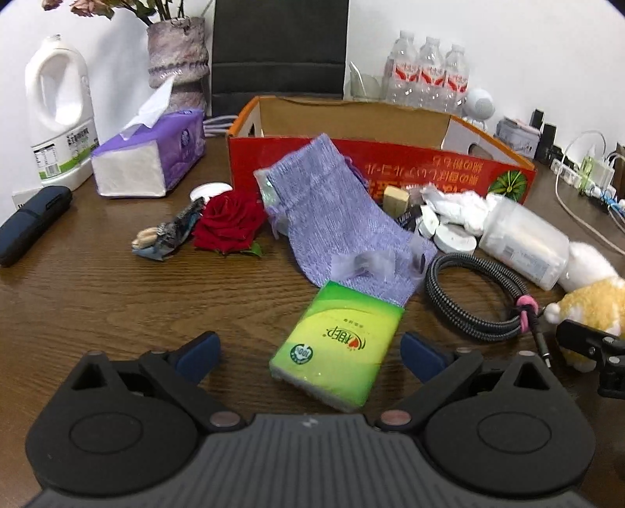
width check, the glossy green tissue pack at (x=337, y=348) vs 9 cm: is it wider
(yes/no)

No

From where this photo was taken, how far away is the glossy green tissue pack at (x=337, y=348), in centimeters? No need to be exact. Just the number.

14

